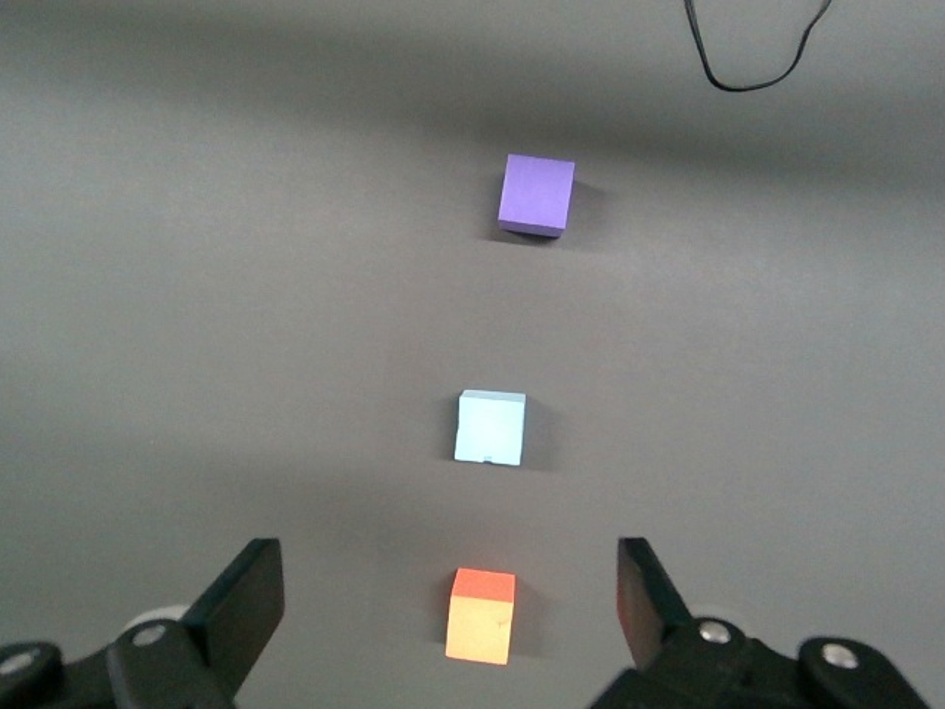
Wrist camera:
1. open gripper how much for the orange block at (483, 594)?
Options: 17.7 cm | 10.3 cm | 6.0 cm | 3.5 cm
6.0 cm
